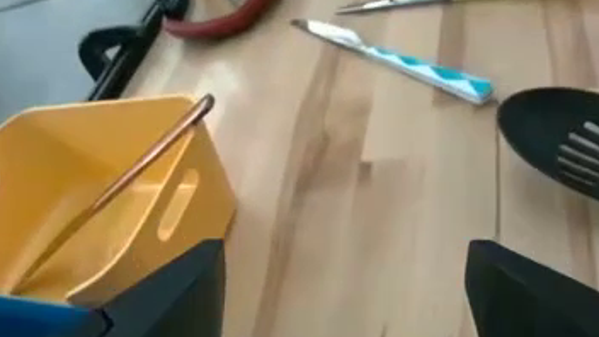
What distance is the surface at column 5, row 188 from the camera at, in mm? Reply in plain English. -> The depth of the surface at column 5, row 188 is 417 mm.
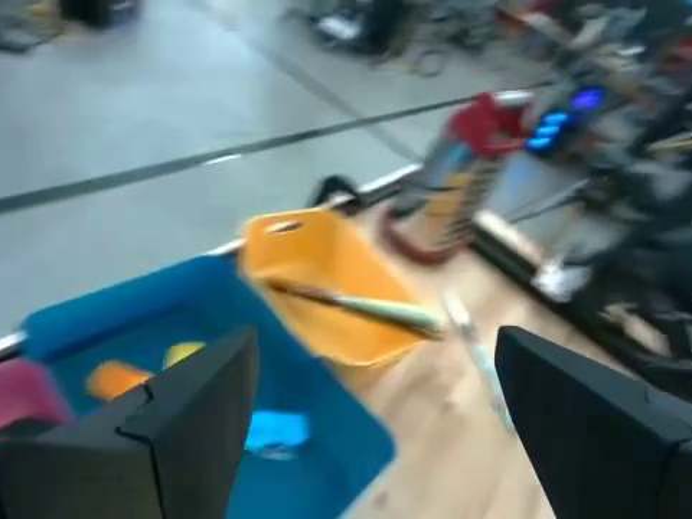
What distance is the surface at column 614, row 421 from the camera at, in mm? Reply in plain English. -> The depth of the surface at column 614, row 421 is 69 mm.
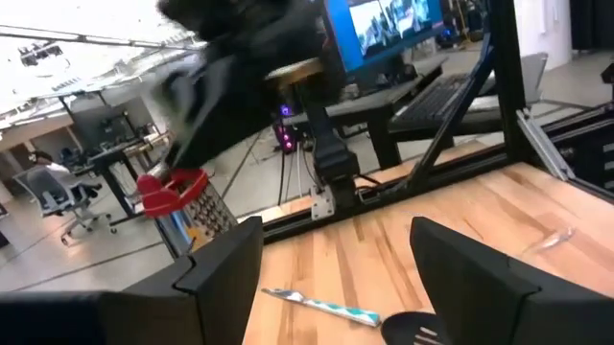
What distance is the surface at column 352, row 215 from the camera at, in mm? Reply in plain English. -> The depth of the surface at column 352, row 215 is 662 mm.
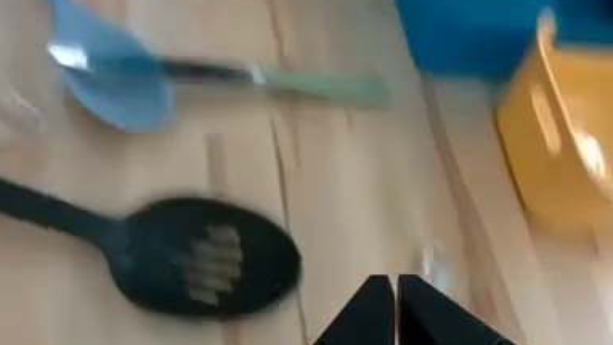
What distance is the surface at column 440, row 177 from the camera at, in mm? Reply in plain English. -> The depth of the surface at column 440, row 177 is 364 mm.
